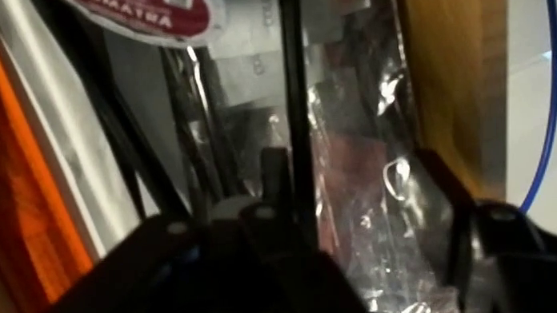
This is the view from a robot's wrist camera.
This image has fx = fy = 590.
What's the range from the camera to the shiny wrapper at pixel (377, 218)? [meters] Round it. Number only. 0.20
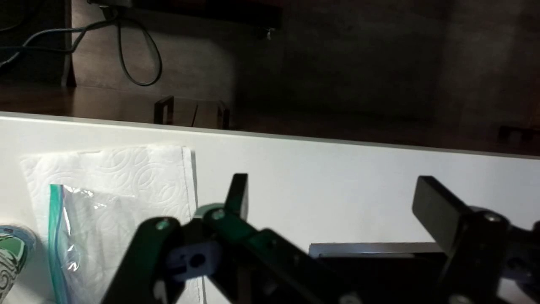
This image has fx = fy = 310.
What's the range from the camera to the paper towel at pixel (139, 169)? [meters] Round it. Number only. 0.39
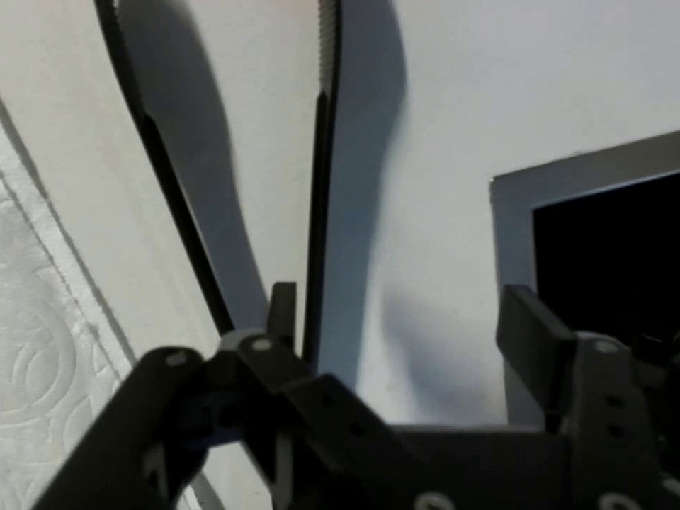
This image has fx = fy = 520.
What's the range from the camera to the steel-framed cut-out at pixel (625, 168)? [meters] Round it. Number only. 0.23
